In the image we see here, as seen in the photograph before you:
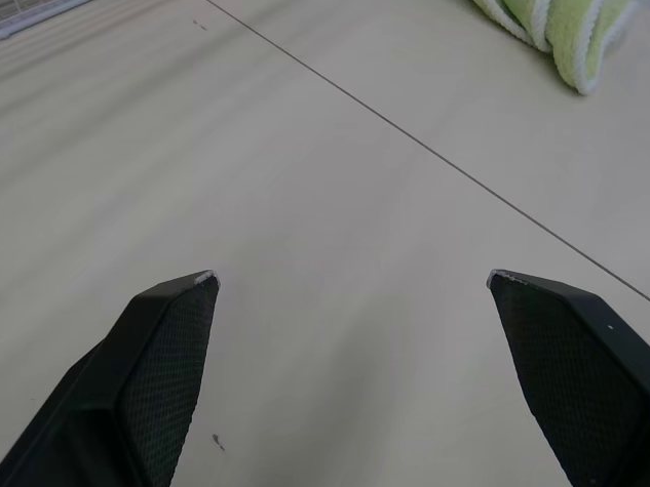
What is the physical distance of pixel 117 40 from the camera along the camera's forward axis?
306 millimetres

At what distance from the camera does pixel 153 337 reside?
0.213ft

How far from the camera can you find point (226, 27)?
1.068 feet

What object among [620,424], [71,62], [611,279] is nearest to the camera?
[620,424]

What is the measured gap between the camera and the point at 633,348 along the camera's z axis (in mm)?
62

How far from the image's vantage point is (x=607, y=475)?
6.2cm

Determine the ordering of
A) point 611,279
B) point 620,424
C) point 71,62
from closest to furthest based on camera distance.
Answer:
point 620,424
point 611,279
point 71,62

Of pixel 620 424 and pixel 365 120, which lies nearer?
pixel 620 424

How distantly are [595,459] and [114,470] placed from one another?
0.249ft

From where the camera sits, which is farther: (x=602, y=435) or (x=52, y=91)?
(x=52, y=91)

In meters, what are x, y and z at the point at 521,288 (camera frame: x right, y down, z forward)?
(0.043, 0.010, 0.088)

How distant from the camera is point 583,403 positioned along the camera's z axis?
6.7 cm

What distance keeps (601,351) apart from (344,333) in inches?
4.99

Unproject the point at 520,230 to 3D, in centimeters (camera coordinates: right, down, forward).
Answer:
(11.9, -0.8, 24.4)

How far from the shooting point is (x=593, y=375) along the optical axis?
0.211ft

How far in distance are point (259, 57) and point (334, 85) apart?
0.063 metres

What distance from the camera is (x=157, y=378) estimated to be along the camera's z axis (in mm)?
66

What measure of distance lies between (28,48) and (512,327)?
1.184 feet

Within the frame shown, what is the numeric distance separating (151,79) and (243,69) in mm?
66

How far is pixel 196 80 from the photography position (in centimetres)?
28.9

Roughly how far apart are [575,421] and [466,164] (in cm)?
22.4

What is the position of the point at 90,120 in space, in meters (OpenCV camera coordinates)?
(-0.151, -0.080, 0.259)
